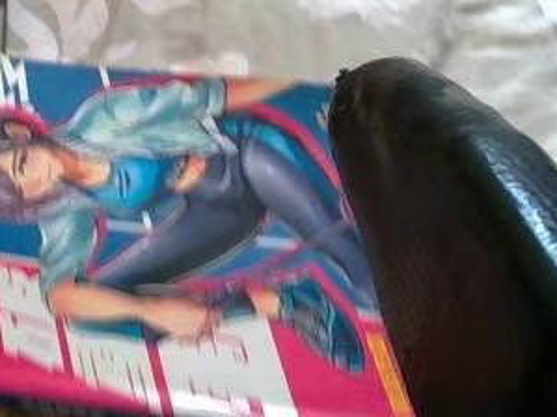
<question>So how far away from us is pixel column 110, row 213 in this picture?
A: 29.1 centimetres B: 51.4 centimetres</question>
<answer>A: 29.1 centimetres</answer>
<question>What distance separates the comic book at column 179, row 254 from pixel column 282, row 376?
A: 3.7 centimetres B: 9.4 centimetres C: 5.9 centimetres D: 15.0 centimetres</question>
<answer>C: 5.9 centimetres</answer>
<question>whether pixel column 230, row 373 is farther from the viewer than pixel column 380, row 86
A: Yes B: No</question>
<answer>A: Yes</answer>
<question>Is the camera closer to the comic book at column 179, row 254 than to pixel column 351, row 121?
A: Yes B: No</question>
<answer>B: No</answer>
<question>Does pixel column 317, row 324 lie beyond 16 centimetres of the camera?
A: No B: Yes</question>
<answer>B: Yes</answer>
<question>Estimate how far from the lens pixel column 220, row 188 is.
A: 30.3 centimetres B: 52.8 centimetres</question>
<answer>A: 30.3 centimetres</answer>
